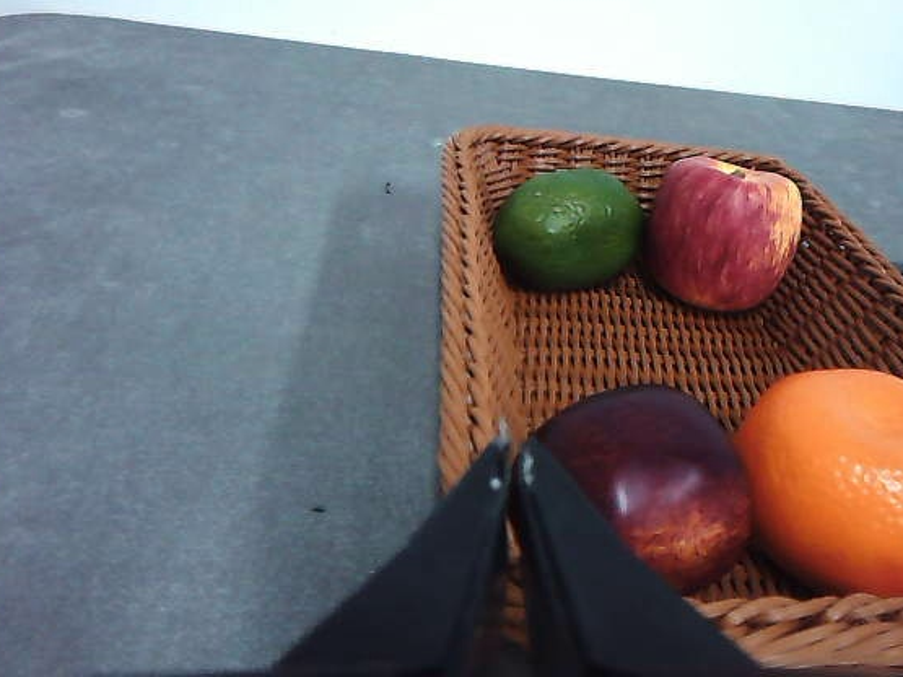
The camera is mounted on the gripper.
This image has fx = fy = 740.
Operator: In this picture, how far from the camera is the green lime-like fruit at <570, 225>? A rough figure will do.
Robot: 13 inches
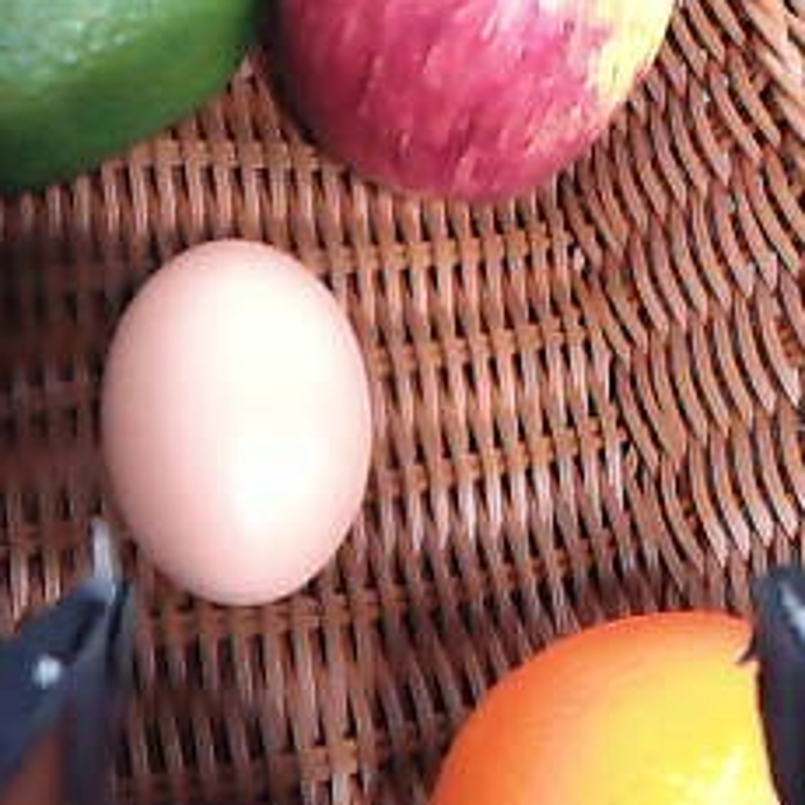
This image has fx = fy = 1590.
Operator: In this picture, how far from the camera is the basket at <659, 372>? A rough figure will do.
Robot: 12 inches
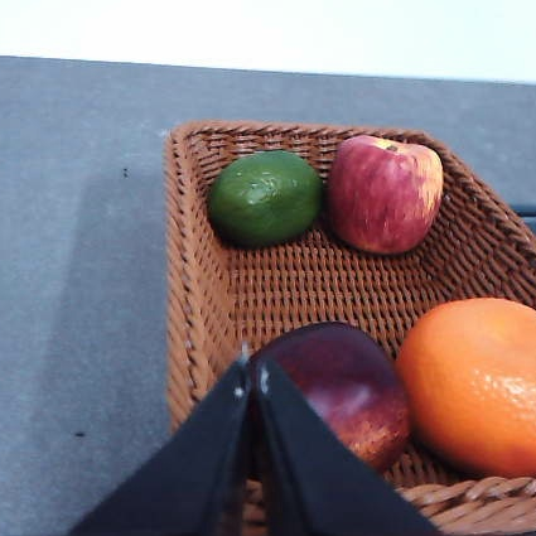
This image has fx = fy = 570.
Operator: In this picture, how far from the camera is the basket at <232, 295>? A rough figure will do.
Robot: 13 inches
